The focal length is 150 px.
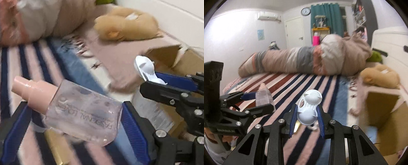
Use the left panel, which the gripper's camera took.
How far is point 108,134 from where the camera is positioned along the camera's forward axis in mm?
106

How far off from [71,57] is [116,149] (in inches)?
15.24

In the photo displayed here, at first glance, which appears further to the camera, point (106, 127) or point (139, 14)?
point (139, 14)

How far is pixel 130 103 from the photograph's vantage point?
0.119 meters

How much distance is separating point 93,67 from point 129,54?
13.7cm

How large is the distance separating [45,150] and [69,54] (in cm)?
41.1

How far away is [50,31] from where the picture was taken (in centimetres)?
62.3

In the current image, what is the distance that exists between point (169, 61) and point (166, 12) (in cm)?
51.0

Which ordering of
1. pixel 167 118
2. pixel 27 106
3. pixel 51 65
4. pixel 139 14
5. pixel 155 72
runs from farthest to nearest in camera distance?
pixel 139 14 > pixel 51 65 > pixel 167 118 > pixel 155 72 > pixel 27 106

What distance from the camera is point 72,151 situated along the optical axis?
287 millimetres

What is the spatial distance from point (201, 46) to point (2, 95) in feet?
2.664

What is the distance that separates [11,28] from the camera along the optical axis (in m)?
0.502

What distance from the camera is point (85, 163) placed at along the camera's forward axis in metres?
0.272

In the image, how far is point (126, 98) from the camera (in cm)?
44.7

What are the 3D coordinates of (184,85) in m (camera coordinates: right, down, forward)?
(0.099, 0.007, 0.164)

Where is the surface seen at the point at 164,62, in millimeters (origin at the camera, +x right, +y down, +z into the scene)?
(164, -47, 374)

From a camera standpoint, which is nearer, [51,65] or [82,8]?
[51,65]

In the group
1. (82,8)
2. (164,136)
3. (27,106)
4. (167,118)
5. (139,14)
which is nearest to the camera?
(164,136)

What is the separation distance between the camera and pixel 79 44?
67.0 cm

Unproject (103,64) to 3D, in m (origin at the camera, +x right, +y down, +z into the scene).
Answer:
(0.005, -0.066, 0.548)

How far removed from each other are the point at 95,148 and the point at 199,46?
2.121 ft

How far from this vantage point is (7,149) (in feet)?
0.219

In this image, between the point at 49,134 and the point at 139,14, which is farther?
the point at 139,14
